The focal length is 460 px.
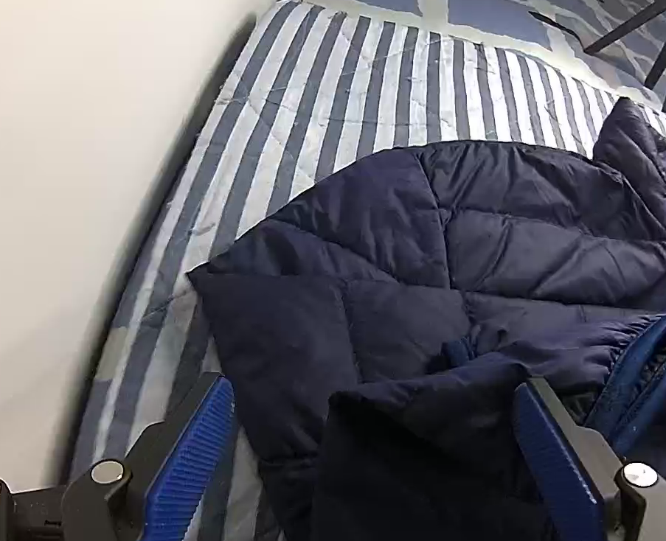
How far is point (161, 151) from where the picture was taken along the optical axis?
0.245 meters

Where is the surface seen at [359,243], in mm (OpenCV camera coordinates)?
(12, -12, 207)

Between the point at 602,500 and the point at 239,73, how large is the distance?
30.1 cm

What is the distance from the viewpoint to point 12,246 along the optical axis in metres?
0.133

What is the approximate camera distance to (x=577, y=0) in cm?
56.0

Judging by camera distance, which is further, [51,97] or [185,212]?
[185,212]

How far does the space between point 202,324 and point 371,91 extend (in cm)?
20.1

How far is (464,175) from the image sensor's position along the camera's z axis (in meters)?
0.243

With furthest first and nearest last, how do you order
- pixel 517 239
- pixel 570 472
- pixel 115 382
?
pixel 517 239 > pixel 115 382 > pixel 570 472

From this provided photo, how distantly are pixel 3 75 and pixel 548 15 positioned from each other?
599 mm

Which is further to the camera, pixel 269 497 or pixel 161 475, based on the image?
pixel 269 497

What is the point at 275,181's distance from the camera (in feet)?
0.797

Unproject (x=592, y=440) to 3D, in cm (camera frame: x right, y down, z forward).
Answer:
(5.1, 3.4, 7.6)

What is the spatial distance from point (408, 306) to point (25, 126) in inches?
6.41

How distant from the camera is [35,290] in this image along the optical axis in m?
0.151

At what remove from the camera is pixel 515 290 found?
202mm

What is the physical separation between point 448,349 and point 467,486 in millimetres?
57

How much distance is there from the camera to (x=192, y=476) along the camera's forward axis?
0.279 ft

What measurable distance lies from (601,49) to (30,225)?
1.927ft

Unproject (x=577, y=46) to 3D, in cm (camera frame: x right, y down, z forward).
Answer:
(28.8, -27.0, 44.5)

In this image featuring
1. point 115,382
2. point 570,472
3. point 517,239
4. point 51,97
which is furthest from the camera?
point 517,239

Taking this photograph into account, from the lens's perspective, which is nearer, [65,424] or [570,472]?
[570,472]

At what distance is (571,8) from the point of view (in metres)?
0.529
